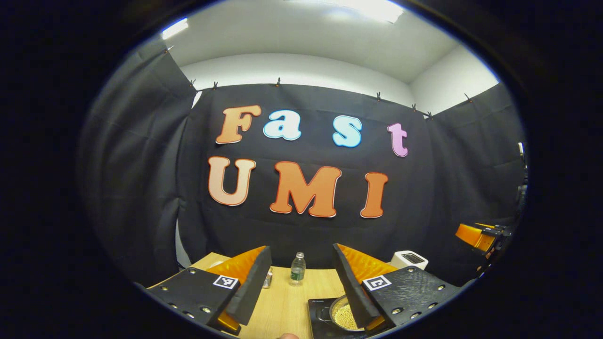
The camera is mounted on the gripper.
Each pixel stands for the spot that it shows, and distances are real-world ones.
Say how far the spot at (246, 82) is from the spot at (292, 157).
84.0 centimetres
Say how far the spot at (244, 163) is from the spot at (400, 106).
114.4 centimetres
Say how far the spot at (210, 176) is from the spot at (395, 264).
113.6 centimetres
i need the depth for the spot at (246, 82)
94.0 centimetres
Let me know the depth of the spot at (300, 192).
75.7 centimetres
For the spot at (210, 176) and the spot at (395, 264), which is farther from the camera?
The spot at (210, 176)
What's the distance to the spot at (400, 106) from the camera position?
82.8 centimetres
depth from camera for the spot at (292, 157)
78.6 centimetres
